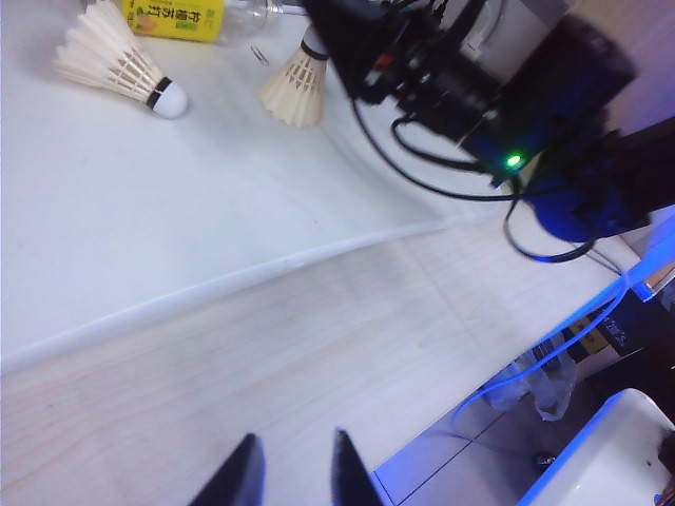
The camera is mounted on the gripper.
* **range to pixel x=130, y=151:** 34cm.
* **depth to pixel x=592, y=260:** 64cm.
* **pixel x=533, y=481 depth (from camera):** 132cm.
* **closer one (pixel x=444, y=452, pixel x=233, y=430):** Pixel x=233, y=430.
* **deeper of pixel x=423, y=93 and pixel x=196, y=125:** Pixel x=196, y=125.
